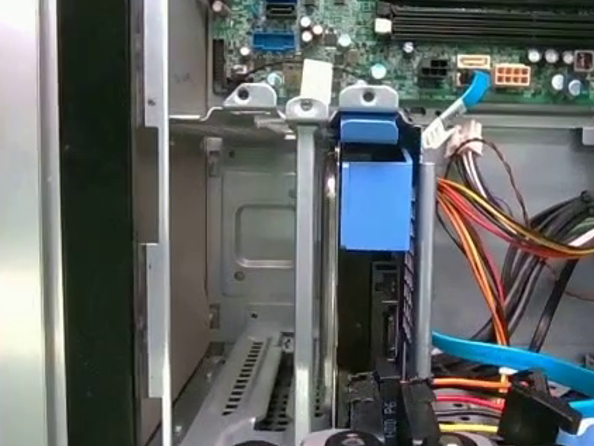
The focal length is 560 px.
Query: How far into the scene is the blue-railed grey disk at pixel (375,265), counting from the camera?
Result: ~16.9 centimeters
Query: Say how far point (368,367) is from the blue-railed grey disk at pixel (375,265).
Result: ~3.3 centimeters
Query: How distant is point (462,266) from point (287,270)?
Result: ~10.0 centimeters
